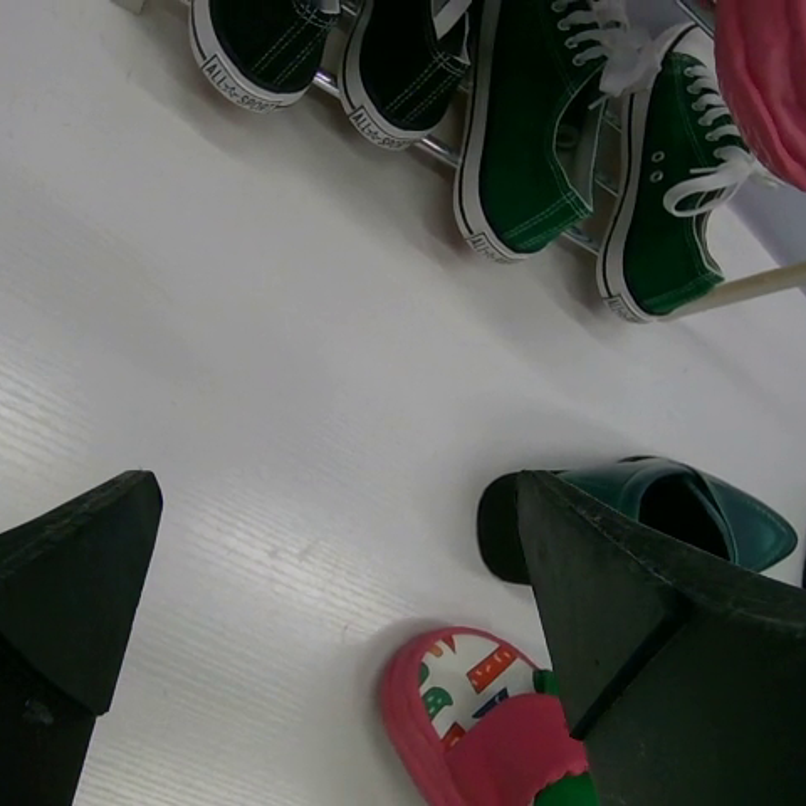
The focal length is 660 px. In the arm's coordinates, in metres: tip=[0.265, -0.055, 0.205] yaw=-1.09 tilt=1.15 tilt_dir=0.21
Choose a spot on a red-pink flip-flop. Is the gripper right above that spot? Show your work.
Red-pink flip-flop: at (479, 739)
Spot straight below the gripper: (137, 511)
Gap right in the picture ≈ 0.172 m
Gap up in the picture ≈ -0.119 m
Picture right, in the arm's axes = (cos(yaw), sin(yaw)) = (cos(-1.09), sin(-1.09)) = (0.462, -0.887)
Picture up, in the arm's axes = (-sin(yaw), cos(yaw)) = (0.887, 0.462)
Move = gap right · picture right + gap up · picture up = 0.172 · (0.462, -0.887) + (-0.119) · (0.887, 0.462) = (-0.026, -0.208) m
New position = tip + move = (0.265, -0.055) + (-0.026, -0.208) = (0.239, -0.263) m
Length of the move = √((-0.026)² + (-0.208)²) = 0.210 m
Lined up (within 0.02 m)? 0.210 ≥ 0.02, so no
